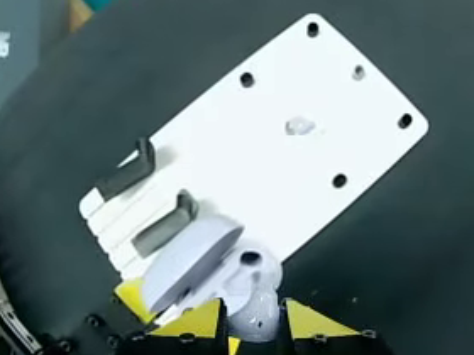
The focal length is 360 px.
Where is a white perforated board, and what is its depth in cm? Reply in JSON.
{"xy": [278, 147], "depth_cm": 30.3}
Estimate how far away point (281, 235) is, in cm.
28.9
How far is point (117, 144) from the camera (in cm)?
33.2
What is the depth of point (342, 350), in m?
0.08
